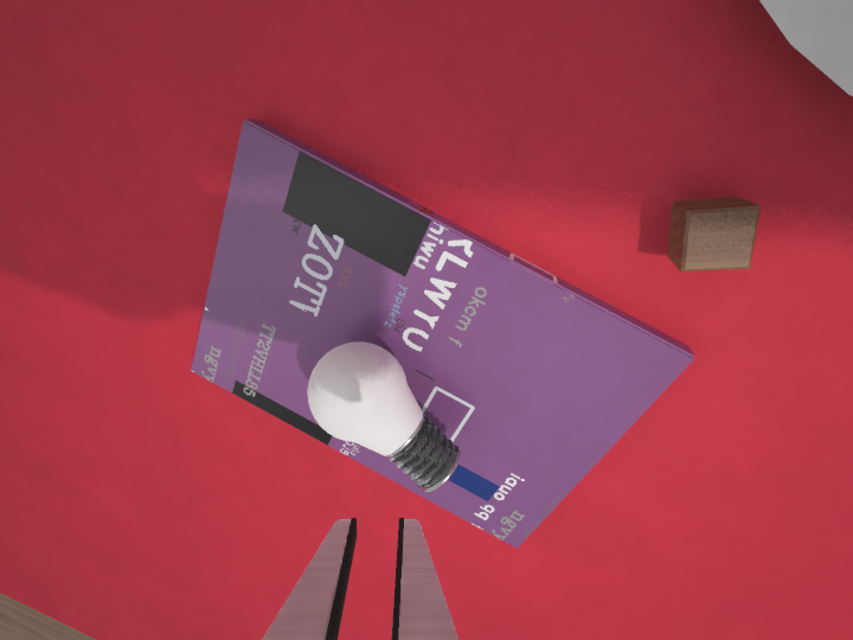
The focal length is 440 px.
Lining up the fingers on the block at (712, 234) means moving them 110 mm right and 74 mm up.
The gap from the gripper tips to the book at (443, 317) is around 99 mm.
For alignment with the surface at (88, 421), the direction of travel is left.
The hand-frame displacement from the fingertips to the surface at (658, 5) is 89 mm right, 147 mm up and 60 mm forward.
